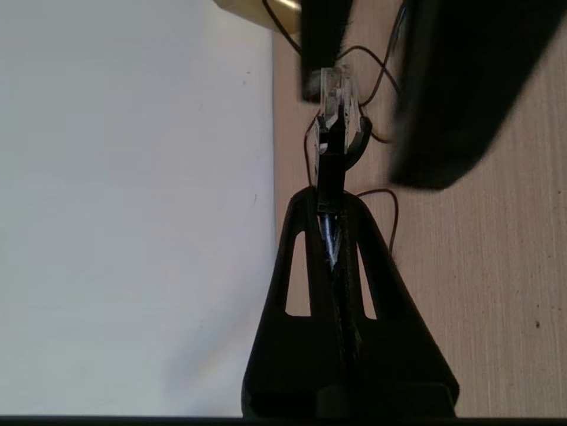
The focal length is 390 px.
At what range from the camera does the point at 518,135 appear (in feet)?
1.07

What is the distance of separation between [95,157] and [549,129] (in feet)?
1.52

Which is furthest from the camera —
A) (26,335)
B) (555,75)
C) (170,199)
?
(170,199)

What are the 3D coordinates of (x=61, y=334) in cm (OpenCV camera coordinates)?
(-24.0, 13.1, 41.1)

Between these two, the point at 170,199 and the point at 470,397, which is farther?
the point at 170,199

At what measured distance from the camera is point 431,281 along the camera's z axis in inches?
15.01

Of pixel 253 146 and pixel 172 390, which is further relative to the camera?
pixel 253 146

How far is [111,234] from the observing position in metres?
0.45

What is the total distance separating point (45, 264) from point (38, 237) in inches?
1.15

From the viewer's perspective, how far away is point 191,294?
497mm

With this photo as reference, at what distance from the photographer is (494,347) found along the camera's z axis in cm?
33.1

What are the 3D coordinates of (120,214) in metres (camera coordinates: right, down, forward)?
(-0.195, 0.003, 0.461)

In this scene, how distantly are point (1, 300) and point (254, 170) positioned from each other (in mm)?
341

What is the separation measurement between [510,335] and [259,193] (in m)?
0.37

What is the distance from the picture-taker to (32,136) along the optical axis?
419mm

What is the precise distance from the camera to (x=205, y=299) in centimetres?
50.6

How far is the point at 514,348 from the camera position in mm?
318

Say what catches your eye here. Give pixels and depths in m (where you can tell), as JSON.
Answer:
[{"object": "wooden desk", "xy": [535, 248], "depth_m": 0.311}, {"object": "ethernet cable", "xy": [336, 109]}]
